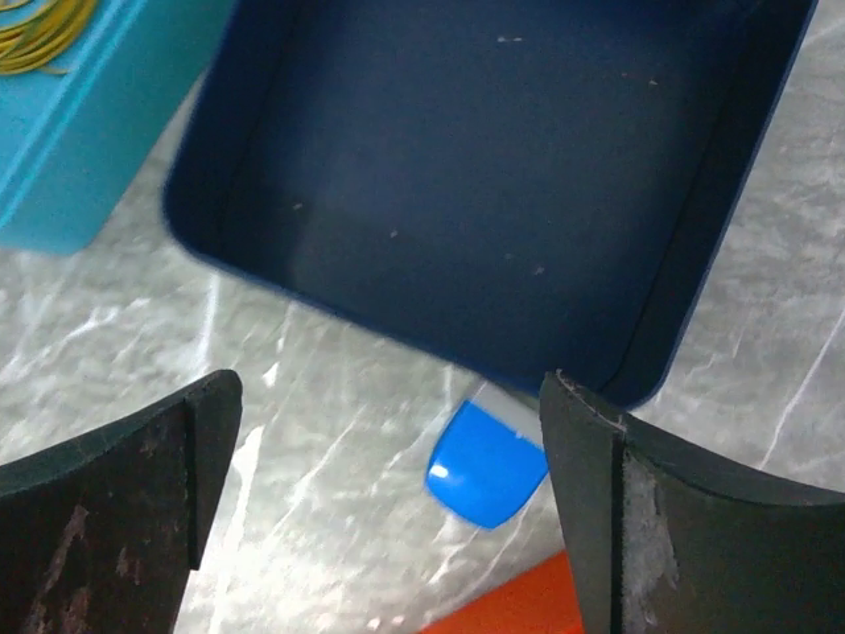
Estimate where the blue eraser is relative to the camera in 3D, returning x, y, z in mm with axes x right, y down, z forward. (30, 60, 224)
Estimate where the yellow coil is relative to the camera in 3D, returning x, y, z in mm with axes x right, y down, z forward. (-173, -116, 248)
